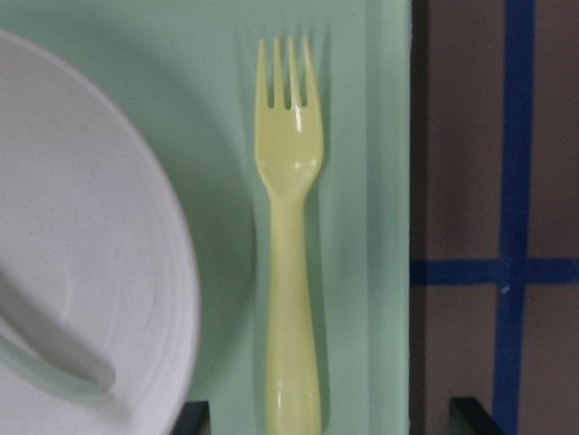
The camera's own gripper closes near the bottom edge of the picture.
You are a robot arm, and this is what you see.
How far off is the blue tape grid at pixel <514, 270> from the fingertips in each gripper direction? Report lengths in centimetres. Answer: right 7.5 centimeters / up 4.0 centimeters / forward 4.7 centimeters
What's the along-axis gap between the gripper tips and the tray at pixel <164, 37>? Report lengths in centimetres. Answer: 5.9 centimeters
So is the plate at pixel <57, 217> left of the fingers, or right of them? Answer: left
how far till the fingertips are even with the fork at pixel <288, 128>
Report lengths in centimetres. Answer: 5.1 centimeters
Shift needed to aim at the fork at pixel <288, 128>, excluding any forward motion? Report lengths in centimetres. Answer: left 1.3 centimeters / up 9.5 centimeters
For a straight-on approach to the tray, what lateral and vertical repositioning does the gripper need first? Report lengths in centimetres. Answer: left 6.2 centimeters / up 13.1 centimeters
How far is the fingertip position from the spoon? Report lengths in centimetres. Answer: 13.5 centimeters
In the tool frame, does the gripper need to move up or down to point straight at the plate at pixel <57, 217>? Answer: up
